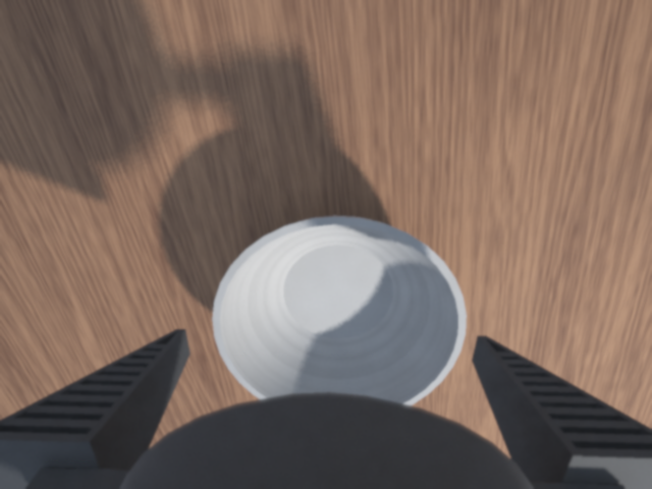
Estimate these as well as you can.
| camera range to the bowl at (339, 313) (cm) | 17.4 |
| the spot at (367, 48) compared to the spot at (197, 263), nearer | spot at (367, 48) |
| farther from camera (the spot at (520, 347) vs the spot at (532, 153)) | spot at (520, 347) |
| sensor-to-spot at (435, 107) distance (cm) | 13.7 |
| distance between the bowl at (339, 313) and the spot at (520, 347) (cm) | 9.9 |
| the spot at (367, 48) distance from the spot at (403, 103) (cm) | 2.4 |
